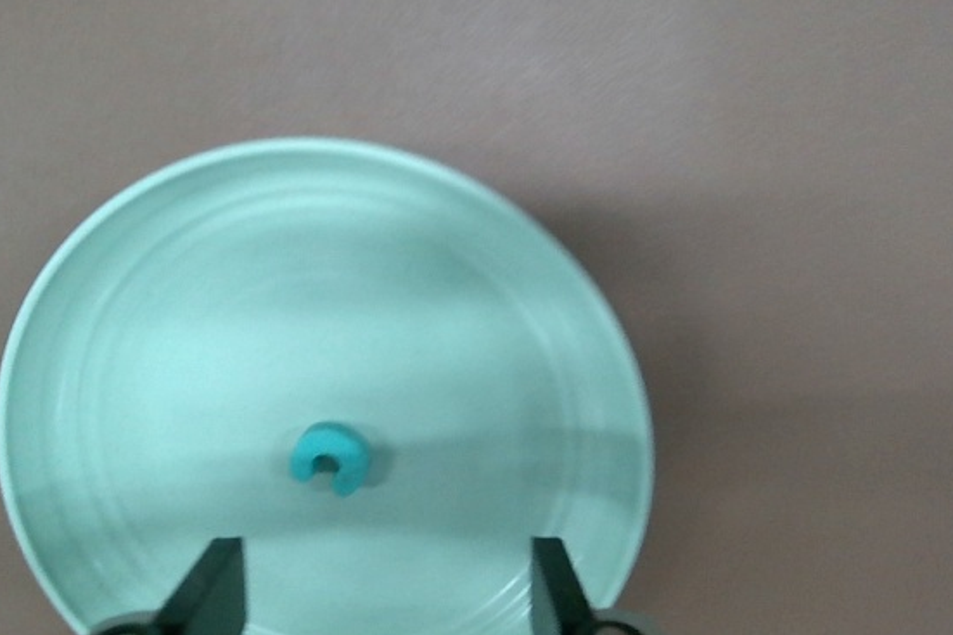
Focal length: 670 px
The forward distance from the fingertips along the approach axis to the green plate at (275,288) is 4.9 cm.
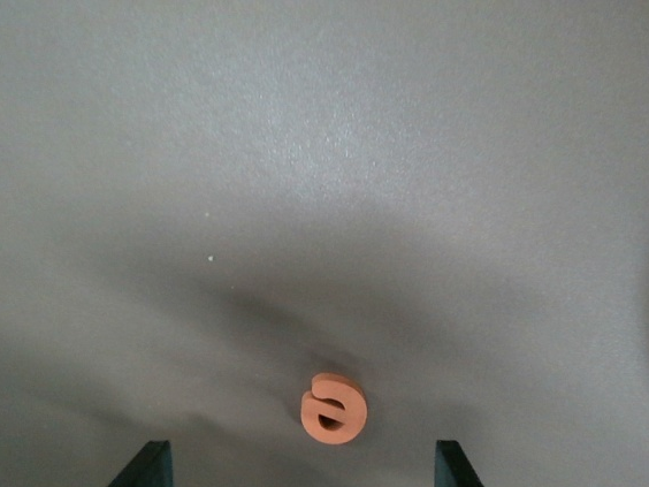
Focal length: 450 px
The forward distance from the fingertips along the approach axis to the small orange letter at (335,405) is 0.7 cm.
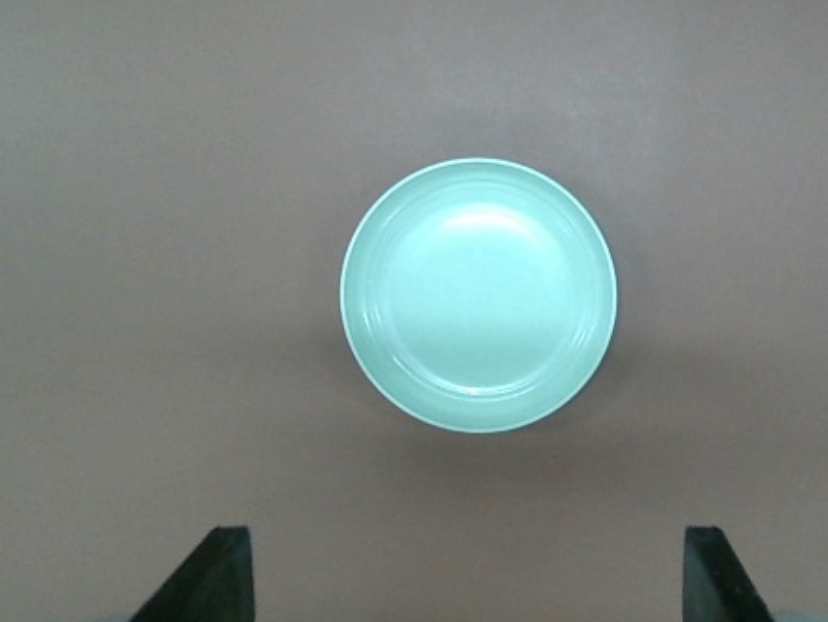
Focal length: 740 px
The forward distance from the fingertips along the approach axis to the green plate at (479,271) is 37.8 cm.
